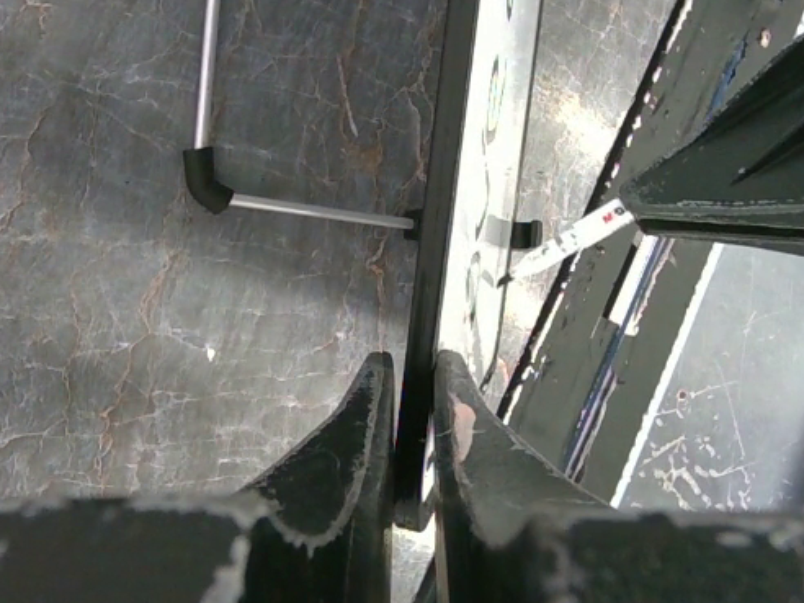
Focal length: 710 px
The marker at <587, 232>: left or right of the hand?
Right.
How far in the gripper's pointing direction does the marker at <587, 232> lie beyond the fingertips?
96 mm.
